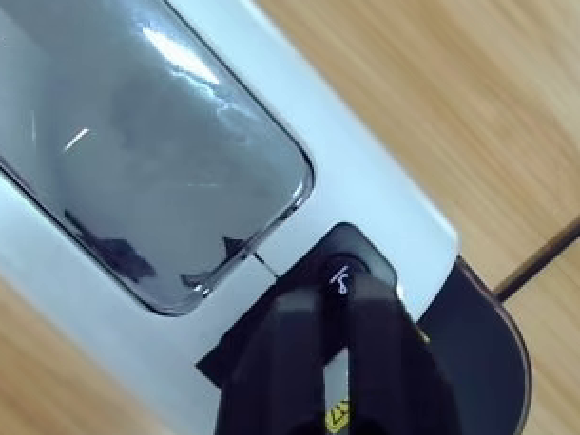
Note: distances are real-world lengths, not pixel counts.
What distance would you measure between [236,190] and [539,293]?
0.296 metres

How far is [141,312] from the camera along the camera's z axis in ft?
0.420

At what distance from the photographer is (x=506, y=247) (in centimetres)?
36.1

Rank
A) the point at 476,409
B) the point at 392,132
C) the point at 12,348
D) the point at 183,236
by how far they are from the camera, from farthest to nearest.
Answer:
the point at 392,132, the point at 12,348, the point at 476,409, the point at 183,236

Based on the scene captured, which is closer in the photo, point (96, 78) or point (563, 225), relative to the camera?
point (96, 78)

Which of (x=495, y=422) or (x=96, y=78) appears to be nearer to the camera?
(x=96, y=78)

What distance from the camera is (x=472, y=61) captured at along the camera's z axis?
373 mm

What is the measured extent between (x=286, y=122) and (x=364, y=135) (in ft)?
0.068

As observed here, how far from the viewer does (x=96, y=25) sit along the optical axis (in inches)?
5.17

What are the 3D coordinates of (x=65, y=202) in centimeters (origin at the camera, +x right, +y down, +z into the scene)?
(-4.9, -0.3, 12.9)

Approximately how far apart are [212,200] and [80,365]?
0.244 m

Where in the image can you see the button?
(343, 285)

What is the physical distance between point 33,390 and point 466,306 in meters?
0.261

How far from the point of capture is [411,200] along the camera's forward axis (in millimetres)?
141

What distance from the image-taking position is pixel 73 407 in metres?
0.325

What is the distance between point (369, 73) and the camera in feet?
1.200

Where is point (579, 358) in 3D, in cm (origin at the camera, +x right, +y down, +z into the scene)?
(19.5, 9.3, 35.9)

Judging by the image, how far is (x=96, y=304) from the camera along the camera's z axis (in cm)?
13.0
